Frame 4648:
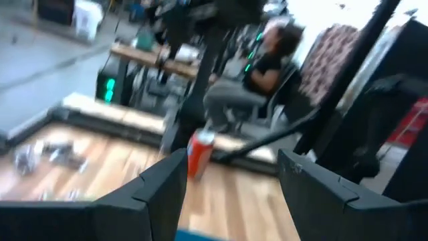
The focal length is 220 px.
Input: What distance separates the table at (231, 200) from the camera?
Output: 22.0in
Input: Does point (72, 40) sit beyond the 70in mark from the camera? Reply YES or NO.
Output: YES
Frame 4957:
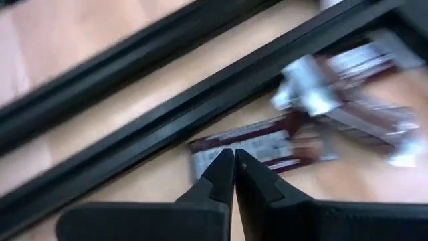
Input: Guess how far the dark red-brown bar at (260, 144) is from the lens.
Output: 4.9in
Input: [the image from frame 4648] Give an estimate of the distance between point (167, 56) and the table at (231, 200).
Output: 52.8in
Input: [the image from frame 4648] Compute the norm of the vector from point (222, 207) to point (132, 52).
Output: 54.7in
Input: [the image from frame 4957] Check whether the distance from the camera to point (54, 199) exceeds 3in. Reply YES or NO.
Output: YES
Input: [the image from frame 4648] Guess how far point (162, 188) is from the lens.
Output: 2.7in
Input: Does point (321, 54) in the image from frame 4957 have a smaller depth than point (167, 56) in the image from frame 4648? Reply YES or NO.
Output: YES
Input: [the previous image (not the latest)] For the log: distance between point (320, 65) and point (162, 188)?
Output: 141.0in
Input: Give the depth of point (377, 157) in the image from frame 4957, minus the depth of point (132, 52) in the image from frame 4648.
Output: -56.4in
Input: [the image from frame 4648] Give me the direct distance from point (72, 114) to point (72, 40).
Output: 172.6in
